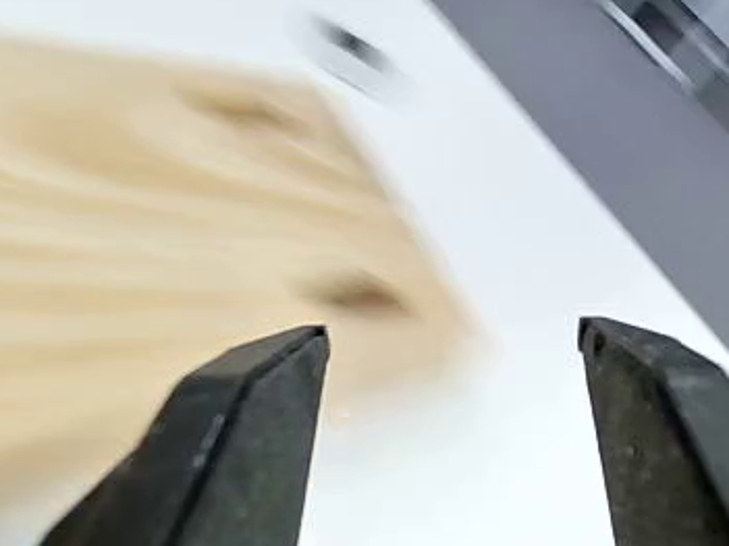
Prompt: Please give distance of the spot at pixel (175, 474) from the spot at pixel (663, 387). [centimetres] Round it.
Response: Roughly 5 centimetres in a straight line.

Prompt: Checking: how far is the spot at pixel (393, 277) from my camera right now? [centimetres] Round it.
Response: Depth: 25 centimetres.

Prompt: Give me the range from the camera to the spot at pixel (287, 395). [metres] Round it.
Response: About 0.09 metres.

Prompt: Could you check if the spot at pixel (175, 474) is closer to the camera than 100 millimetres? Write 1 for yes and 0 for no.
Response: 1

